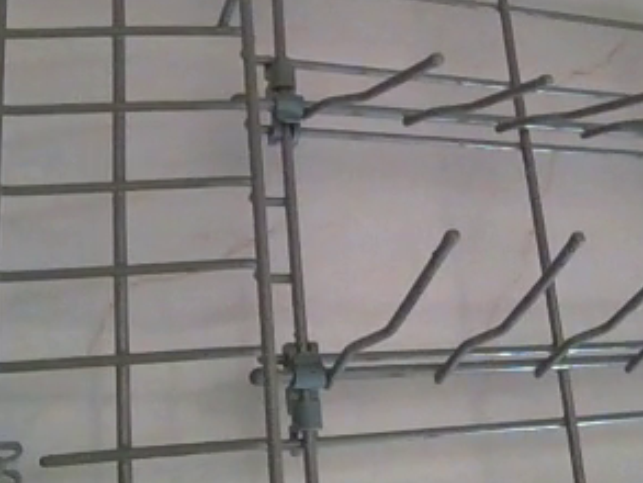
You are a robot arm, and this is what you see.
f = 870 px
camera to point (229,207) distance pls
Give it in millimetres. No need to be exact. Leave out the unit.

346

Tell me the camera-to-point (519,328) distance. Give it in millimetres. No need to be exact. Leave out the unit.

365

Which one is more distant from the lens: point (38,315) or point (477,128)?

point (477,128)

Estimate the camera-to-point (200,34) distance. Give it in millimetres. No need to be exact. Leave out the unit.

354

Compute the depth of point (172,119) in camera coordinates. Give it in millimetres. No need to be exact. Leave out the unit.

349

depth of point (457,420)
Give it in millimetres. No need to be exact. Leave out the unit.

353

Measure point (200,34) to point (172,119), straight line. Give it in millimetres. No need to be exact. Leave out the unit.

38

